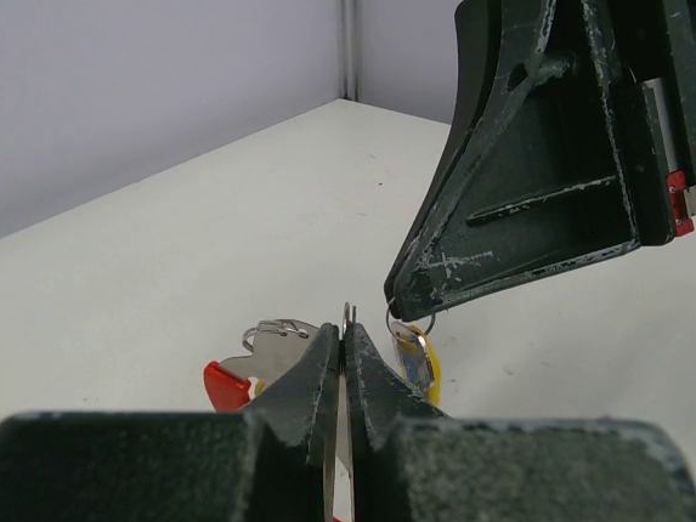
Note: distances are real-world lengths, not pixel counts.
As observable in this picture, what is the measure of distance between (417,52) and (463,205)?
714 millimetres

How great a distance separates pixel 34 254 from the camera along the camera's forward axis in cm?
49.3

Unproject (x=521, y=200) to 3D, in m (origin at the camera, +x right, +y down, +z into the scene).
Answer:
(0.057, -0.020, 0.157)

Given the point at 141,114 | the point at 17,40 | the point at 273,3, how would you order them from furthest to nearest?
the point at 273,3 > the point at 141,114 > the point at 17,40

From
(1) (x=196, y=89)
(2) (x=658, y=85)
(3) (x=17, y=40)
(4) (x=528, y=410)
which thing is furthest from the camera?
(1) (x=196, y=89)

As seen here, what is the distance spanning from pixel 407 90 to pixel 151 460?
861mm

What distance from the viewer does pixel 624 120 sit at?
148mm

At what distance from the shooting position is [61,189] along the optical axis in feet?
1.88

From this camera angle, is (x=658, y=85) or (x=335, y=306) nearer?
(x=658, y=85)

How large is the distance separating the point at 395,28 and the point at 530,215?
2.400 ft

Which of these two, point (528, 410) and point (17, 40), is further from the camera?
point (17, 40)

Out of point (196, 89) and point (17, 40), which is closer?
point (17, 40)

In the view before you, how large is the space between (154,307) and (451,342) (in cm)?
25.7

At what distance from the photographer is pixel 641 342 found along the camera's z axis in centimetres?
36.7

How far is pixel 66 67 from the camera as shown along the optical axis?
532mm

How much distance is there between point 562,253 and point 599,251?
0.01m

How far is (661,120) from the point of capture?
14.6 cm

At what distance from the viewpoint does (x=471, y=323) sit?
39.0 centimetres

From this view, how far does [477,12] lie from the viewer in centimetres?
17.7

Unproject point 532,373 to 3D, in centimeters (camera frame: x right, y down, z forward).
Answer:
(13.6, 8.3, 34.8)

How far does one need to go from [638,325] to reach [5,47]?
0.65 m

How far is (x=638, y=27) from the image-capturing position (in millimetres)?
147

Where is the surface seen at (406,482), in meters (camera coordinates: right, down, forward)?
(0.004, 0.015, 0.031)
